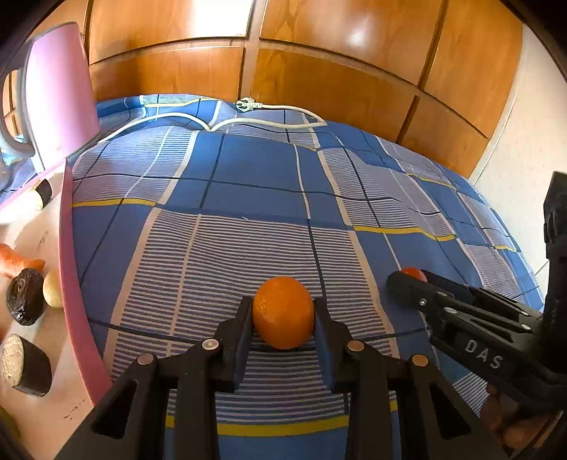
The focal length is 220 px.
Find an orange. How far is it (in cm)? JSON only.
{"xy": [284, 311], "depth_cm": 10.0}
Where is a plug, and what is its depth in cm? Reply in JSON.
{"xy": [269, 122], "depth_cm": 24.7}
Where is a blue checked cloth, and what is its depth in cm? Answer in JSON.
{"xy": [255, 198], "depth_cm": 19.6}
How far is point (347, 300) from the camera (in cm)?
14.1
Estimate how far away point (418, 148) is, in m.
0.455
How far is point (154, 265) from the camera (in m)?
0.128
